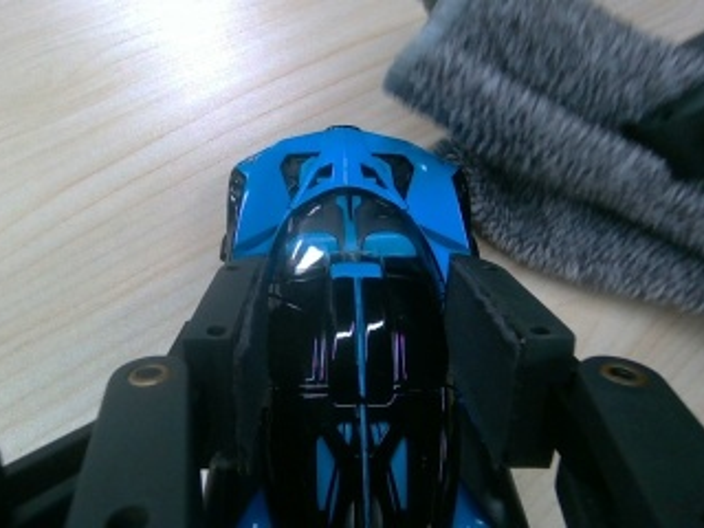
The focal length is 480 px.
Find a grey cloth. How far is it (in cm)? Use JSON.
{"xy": [531, 73], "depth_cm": 12.3}
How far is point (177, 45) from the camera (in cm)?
19.2
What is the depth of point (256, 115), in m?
0.175
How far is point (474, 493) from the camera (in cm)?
8.1
